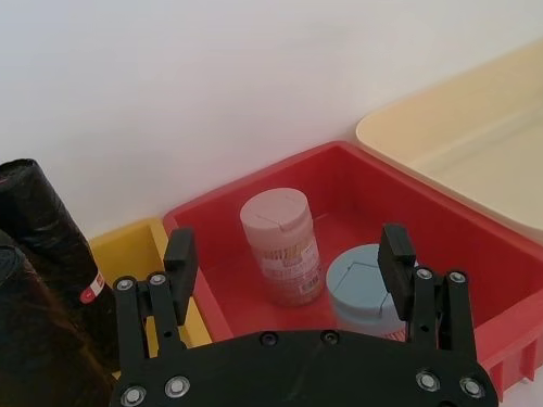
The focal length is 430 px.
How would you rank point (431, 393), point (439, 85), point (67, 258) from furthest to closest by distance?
point (439, 85) > point (67, 258) > point (431, 393)

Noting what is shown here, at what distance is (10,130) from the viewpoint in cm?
29.1

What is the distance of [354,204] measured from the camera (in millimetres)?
418

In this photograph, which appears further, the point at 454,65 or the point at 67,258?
the point at 454,65

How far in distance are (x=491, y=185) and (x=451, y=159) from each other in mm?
63

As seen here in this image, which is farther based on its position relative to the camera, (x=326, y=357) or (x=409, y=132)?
(x=409, y=132)

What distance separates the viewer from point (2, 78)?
28.0cm

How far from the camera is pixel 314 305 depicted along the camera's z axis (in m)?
0.340

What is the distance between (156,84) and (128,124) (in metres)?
0.038

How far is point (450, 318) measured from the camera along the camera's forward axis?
13.7cm

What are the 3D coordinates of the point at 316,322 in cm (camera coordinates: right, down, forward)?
(3.4, 9.1, 32.5)

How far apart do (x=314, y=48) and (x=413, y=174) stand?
14.6 cm

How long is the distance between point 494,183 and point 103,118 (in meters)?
0.373

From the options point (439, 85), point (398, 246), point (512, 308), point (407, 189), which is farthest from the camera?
point (439, 85)

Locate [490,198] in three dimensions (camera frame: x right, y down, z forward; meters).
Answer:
(0.214, -0.005, 0.414)

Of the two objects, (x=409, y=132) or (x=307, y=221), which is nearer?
(x=307, y=221)

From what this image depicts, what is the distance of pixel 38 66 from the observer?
0.288m

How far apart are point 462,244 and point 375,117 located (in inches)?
7.47

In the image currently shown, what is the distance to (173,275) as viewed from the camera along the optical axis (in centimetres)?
15.7

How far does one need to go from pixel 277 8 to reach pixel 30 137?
0.216m

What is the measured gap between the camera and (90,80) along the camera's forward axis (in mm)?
305

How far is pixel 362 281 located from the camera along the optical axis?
230mm

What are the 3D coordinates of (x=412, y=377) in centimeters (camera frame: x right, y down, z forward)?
(3.5, 4.3, 10.4)
